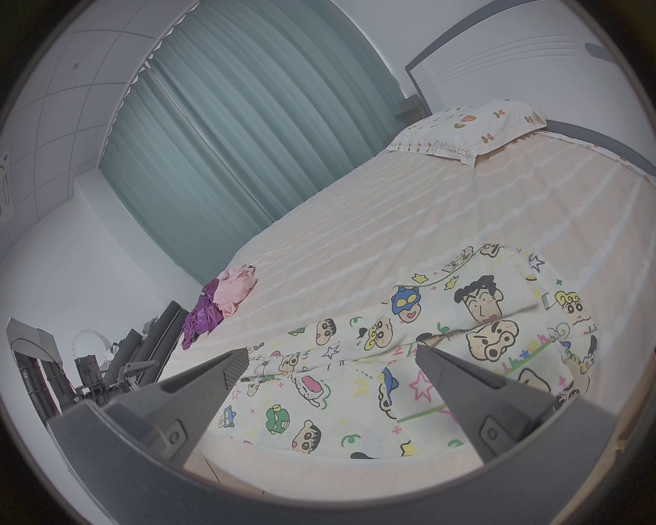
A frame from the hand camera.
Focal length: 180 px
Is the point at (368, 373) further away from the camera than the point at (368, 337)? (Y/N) N.
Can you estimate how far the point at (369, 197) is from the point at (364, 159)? 106.2 centimetres.
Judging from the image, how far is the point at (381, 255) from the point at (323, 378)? 23.9 centimetres.
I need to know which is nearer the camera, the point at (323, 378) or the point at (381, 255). The point at (323, 378).
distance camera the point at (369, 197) 59.3 centimetres.
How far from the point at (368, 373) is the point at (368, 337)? 5.2 centimetres.
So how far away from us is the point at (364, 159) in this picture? 139.7 centimetres.
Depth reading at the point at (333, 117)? 119.9 centimetres.
